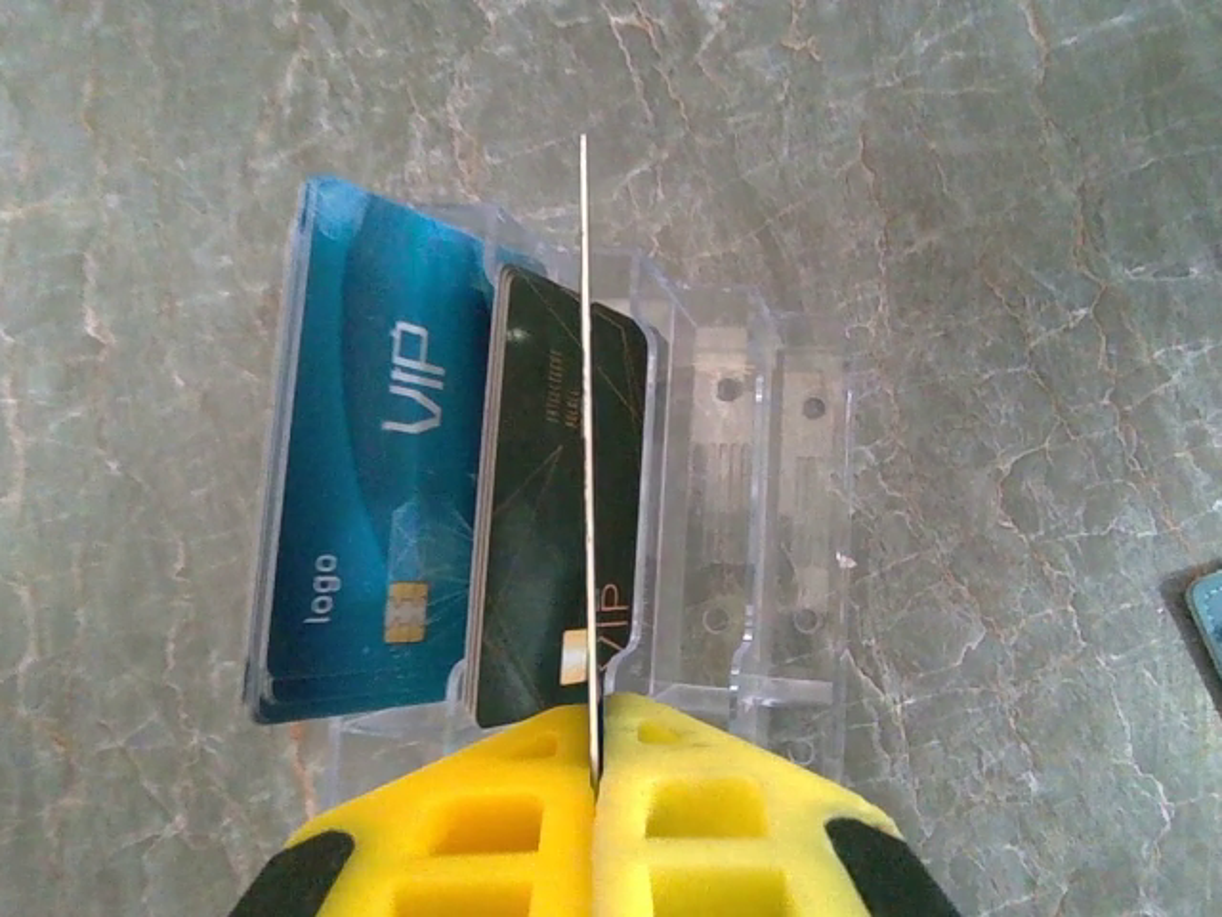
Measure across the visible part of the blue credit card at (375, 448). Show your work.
Physical span ≈ 9.2 cm
Opposite edges: (350, 712), (400, 205)
Apparent span = √((400 − 350)² + (712 − 205)²) = 509 px
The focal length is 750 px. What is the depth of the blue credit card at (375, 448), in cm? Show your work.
Depth = focal length × physical span ÷ apparent span = 750 × 9.2 ÷ 509 = 13.6 cm
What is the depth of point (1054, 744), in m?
0.20
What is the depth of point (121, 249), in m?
0.27
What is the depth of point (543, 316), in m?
0.15
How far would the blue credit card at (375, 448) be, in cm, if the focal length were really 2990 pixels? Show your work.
Depth = focal length × physical span ÷ apparent span = 2990 × 9.2 ÷ 509 = 54.0 cm
